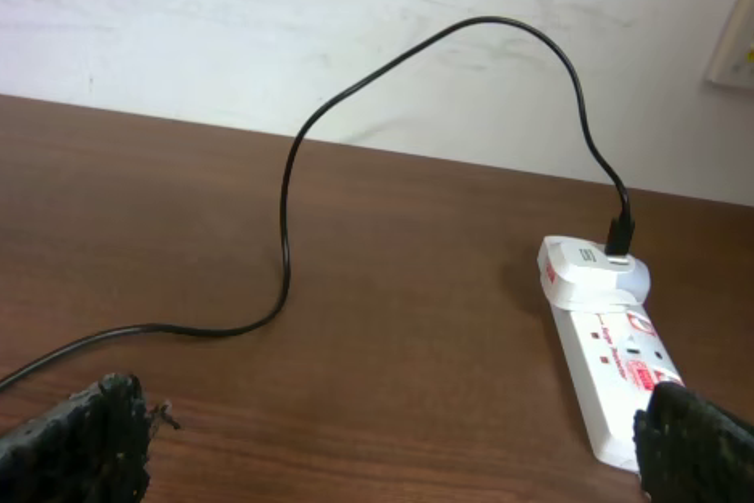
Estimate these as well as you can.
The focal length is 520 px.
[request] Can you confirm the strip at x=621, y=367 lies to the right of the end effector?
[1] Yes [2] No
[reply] [1] Yes
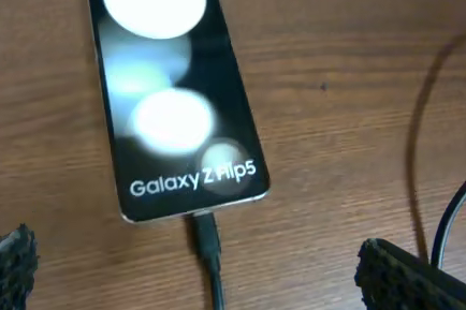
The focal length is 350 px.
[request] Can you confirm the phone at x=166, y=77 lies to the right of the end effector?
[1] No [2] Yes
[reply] [1] No
